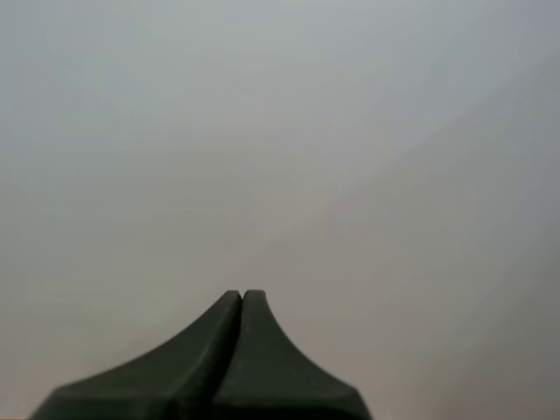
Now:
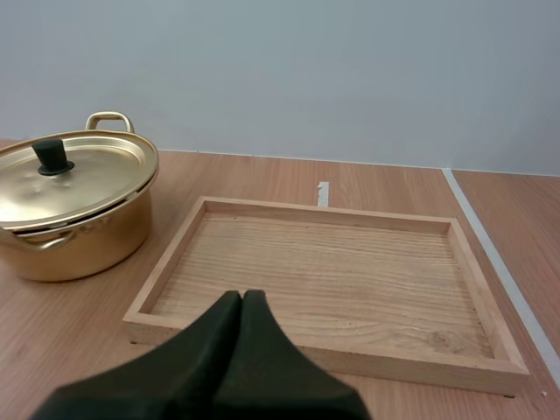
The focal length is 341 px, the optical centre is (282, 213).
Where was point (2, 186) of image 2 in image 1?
out of view
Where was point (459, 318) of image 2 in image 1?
out of view
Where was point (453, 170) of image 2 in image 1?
out of view
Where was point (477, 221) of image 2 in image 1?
out of view
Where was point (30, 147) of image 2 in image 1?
out of view
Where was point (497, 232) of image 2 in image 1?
out of view
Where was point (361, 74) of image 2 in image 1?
hidden
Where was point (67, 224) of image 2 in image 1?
out of view
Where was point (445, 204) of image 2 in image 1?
out of view
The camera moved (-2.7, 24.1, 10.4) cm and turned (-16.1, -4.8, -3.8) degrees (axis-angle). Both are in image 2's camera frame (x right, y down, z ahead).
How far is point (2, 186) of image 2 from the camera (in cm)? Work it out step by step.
Same point in image 1: out of view, so can't triangulate
Estimated depth ≈ 27.5 cm
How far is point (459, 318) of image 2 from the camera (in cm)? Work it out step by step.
Same point in image 1: out of view, so can't triangulate
Estimated depth ≈ 25.1 cm
